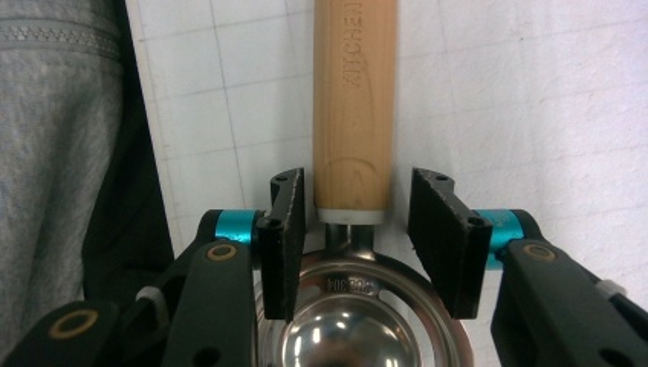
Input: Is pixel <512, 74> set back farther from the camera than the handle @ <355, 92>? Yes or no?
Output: yes
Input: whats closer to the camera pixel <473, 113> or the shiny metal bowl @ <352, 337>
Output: shiny metal bowl @ <352, 337>
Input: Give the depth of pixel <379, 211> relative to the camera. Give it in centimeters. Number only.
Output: 8.7
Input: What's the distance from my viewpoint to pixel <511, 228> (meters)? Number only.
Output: 0.071
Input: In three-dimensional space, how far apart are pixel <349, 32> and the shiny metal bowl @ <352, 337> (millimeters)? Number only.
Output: 78
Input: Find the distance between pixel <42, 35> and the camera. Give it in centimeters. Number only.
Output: 14.5
